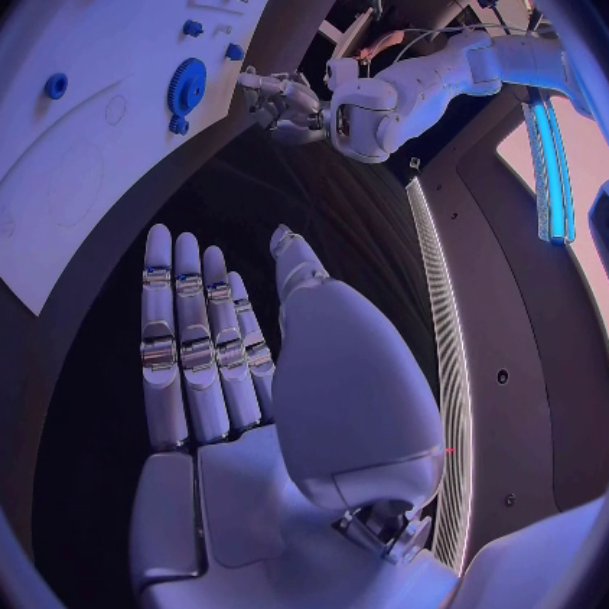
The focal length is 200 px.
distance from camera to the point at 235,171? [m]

0.737 m, roughly.

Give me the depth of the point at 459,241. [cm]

I'd say 142.8 cm.

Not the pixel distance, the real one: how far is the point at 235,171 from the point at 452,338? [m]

Around 1.661 m.

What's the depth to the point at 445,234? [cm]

Estimated at 159.4 cm.

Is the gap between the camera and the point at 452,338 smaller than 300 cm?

Yes.

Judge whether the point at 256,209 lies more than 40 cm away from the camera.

Yes.

